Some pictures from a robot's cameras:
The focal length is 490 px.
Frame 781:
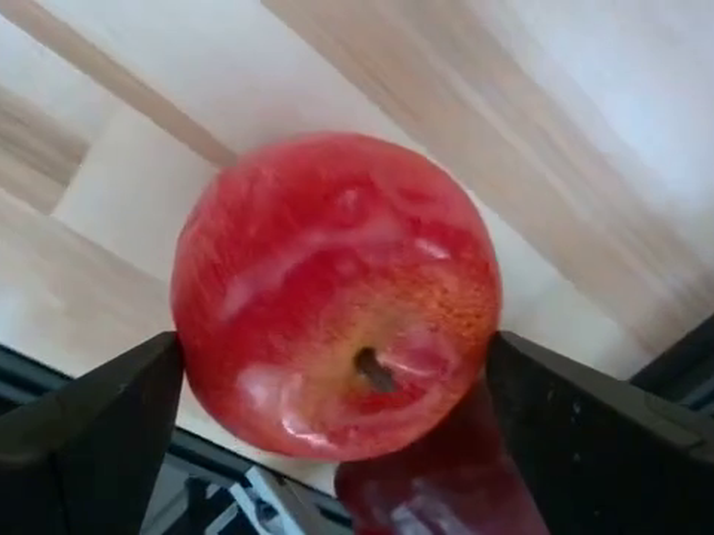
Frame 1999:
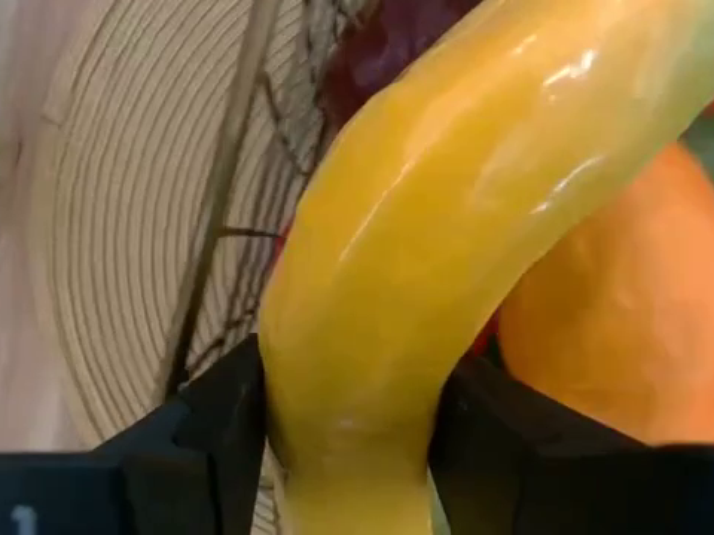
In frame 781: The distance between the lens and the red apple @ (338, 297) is 8.9 centimetres.
